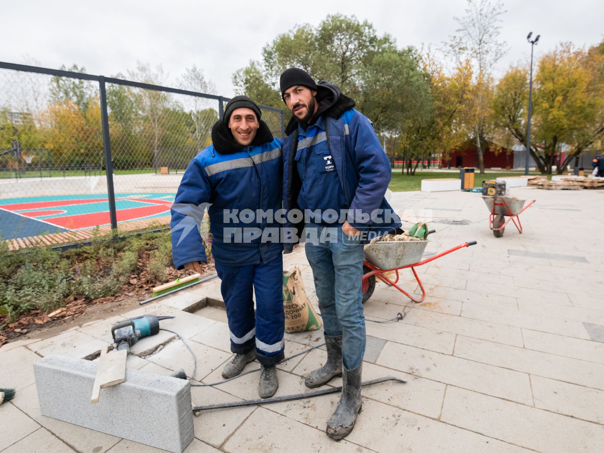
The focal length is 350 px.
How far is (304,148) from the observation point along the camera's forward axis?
6.62 ft

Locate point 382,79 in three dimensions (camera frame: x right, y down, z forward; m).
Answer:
(5.34, -9.75, 23.37)

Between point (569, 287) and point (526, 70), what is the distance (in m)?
29.8

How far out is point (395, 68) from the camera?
23147mm

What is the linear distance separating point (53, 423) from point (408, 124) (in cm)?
2838

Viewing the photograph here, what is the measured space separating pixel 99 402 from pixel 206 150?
1525mm

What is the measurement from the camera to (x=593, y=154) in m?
37.1

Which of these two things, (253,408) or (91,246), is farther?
(91,246)

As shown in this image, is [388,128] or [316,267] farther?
[388,128]

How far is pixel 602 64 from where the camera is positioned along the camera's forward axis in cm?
2797

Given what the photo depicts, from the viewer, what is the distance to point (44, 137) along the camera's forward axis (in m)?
5.20

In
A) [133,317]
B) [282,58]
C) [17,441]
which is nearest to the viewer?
[17,441]

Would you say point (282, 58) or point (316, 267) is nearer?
point (316, 267)

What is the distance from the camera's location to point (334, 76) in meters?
23.1

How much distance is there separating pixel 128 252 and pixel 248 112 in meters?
3.15

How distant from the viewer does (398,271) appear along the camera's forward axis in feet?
13.9

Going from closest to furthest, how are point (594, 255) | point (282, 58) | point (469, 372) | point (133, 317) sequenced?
1. point (469, 372)
2. point (133, 317)
3. point (594, 255)
4. point (282, 58)

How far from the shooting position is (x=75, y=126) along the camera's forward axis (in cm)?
514

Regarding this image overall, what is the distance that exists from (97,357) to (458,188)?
17819 millimetres

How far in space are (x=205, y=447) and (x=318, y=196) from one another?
144cm

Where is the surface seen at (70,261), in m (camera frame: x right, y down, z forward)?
(-2.86, 0.43, 4.28)

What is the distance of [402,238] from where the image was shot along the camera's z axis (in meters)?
3.40

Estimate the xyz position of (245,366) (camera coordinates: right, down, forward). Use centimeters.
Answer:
(-41, 100, 251)
